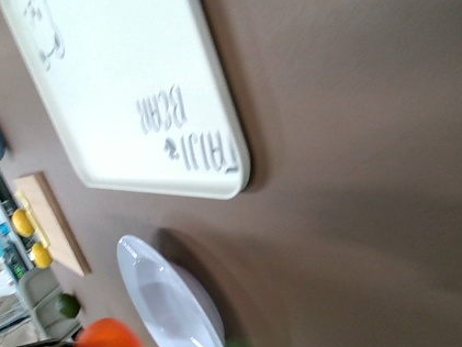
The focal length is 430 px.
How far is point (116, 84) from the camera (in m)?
0.387
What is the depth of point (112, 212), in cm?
59.1
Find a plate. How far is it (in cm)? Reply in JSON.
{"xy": [177, 309], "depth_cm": 51.8}
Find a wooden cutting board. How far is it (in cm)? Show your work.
Pixel: (35, 192)
Edges: (24, 175), (78, 274)
Size in the image = √((78 - 24)² + (274 - 175)²) = 113 px
Actual size ≈ 24.8 cm
Distance from the camera = focal length · actual size / size in the image = 430 · 24.8 / 113 = 94.4 cm
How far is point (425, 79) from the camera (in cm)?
17.1
